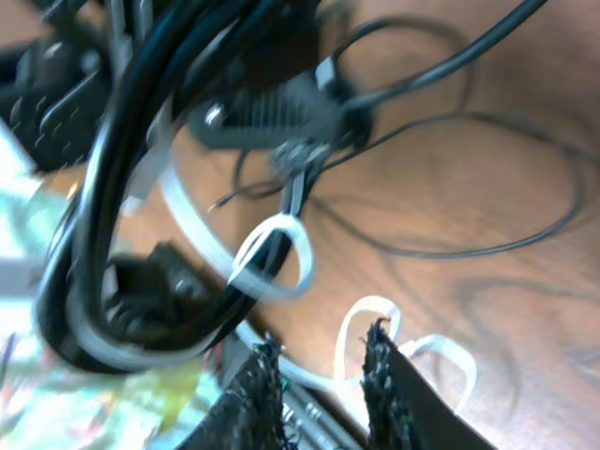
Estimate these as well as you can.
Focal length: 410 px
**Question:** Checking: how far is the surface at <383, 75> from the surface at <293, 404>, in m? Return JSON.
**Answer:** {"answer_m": 0.399}

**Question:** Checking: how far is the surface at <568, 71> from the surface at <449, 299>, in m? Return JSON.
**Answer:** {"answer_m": 0.241}

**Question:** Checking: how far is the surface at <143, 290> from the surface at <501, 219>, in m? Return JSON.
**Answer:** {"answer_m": 0.358}

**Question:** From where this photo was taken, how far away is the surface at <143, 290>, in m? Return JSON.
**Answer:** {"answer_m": 0.422}

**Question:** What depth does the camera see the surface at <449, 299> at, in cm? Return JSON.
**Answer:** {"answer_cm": 36.9}

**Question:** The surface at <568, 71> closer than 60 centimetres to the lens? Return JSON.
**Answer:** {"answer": true}

